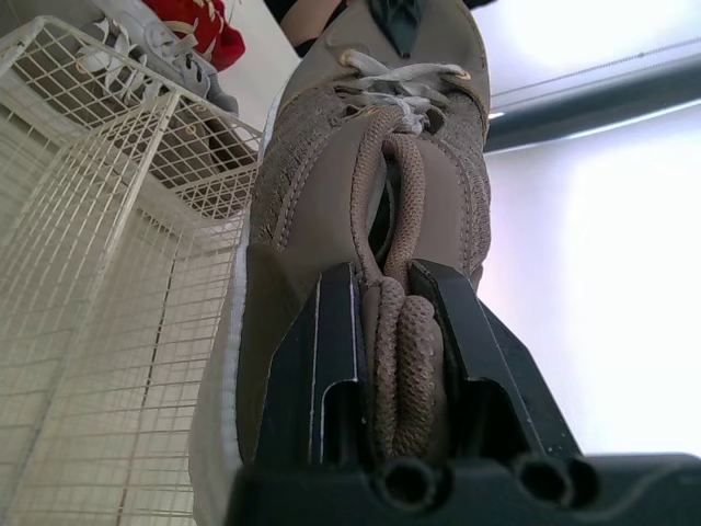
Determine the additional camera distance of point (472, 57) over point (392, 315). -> 0.082 m
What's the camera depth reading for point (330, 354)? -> 0.063 m
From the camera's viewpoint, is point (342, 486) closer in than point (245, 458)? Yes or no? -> yes
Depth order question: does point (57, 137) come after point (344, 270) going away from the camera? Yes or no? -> yes
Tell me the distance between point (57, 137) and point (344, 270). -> 0.324 m
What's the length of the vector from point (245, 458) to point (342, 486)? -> 0.047 m
